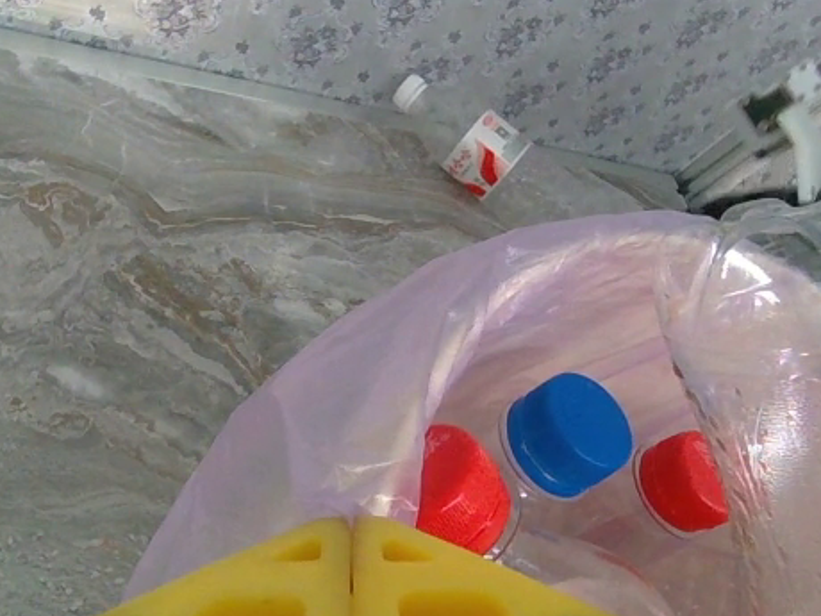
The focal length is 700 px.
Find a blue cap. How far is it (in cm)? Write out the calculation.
Location: (570, 432)
Opposite edges: (519, 467), (616, 403)
Apparent span = sqrt((616 - 519)^2 + (467 - 403)^2) = 116 px
Real span: about 3.0 cm
Distance from the camera = focal length * real span / apparent span = 700 * 3.0 / 116 = 18.1 cm
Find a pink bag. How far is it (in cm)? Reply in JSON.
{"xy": [347, 382], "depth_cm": 11.4}
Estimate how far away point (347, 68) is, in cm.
62.2
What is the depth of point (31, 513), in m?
0.354
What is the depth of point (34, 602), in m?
0.335
